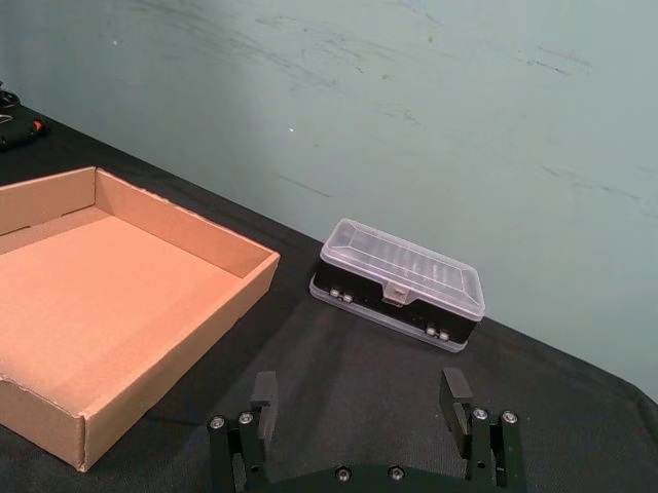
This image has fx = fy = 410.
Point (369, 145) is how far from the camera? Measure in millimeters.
I'd say 690 millimeters.
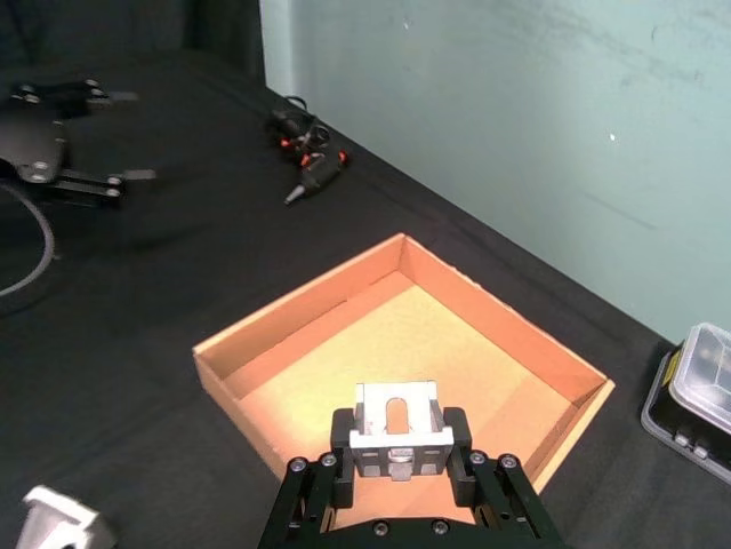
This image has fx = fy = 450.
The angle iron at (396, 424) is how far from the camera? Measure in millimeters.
I'd say 303 millimeters.
